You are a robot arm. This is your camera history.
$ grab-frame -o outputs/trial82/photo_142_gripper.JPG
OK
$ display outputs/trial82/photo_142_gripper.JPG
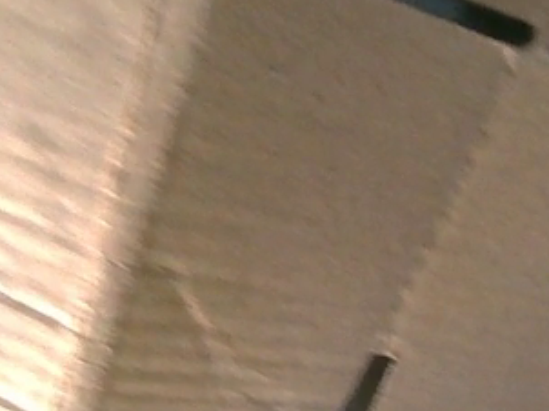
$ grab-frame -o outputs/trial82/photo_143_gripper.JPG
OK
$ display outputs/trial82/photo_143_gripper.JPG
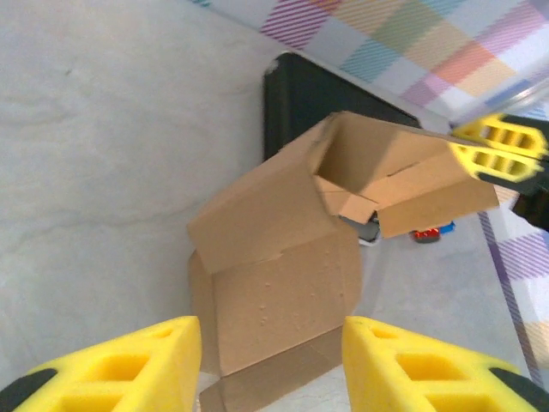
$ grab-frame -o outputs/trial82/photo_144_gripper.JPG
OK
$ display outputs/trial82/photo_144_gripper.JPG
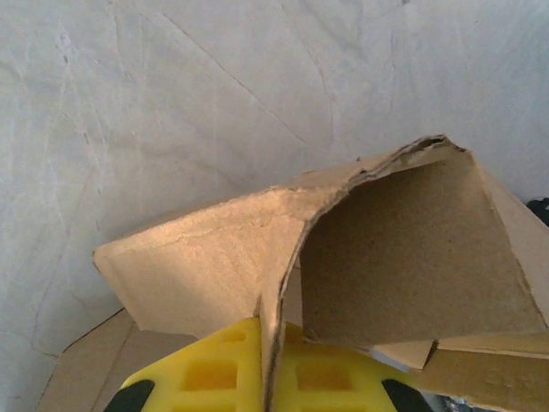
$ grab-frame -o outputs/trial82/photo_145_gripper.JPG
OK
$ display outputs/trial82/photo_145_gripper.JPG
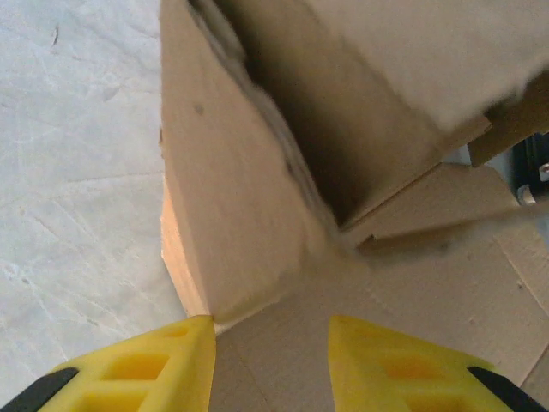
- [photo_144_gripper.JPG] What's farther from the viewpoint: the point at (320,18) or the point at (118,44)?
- the point at (320,18)
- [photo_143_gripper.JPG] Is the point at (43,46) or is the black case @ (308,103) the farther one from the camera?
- the black case @ (308,103)
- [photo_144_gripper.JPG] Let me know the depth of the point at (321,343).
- approx. 3.0 in
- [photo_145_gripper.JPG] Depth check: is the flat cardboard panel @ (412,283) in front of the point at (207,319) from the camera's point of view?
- no
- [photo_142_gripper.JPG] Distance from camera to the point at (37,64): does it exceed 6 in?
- no
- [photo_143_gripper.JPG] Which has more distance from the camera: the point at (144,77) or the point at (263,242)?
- the point at (144,77)
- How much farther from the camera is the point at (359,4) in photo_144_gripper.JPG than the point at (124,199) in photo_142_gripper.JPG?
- 4.9 in
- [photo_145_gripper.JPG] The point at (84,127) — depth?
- approx. 6.6 in
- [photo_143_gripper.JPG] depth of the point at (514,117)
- approx. 9.7 in
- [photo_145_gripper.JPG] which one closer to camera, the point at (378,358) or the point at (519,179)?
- the point at (378,358)
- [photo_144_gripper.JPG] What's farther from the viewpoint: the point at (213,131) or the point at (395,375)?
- the point at (213,131)
